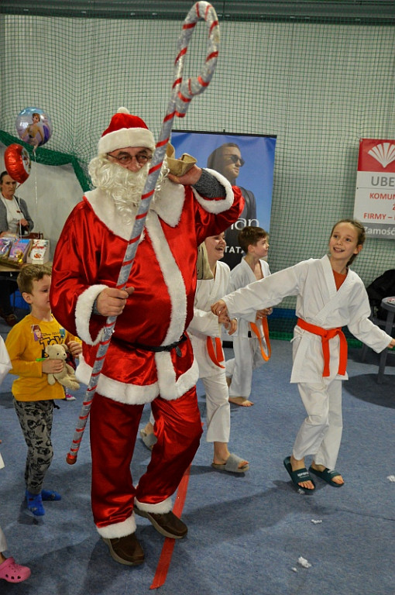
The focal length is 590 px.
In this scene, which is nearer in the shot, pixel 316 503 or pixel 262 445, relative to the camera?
pixel 316 503

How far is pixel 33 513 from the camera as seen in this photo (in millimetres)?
2928

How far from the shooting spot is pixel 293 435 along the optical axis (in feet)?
13.4

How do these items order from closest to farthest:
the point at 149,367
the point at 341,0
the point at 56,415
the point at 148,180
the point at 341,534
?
the point at 148,180 < the point at 149,367 < the point at 341,534 < the point at 56,415 < the point at 341,0

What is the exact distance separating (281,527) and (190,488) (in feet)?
1.86

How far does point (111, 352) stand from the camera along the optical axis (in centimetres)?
250

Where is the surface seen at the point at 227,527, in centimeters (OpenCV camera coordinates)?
(15, 116, 295)

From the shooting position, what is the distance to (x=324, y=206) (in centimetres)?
711

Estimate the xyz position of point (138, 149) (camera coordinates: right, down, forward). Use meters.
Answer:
(-0.25, -0.62, 2.48)

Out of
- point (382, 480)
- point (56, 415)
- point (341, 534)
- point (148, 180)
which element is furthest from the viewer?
point (56, 415)

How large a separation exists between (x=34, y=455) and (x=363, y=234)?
212 centimetres

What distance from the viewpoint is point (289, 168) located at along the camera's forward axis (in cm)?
706

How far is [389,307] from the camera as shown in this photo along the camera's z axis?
209 inches

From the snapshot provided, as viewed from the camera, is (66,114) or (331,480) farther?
(66,114)

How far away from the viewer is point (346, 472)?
11.8ft

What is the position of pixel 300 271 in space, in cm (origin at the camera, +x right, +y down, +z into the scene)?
(59, -15, 339)

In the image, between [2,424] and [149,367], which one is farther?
[2,424]

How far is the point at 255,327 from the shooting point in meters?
4.34

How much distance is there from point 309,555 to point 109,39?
620 cm

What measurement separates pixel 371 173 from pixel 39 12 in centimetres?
434

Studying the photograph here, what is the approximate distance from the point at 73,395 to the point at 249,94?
14.0ft

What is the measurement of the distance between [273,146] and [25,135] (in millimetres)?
2619

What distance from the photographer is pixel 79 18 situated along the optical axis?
22.9ft
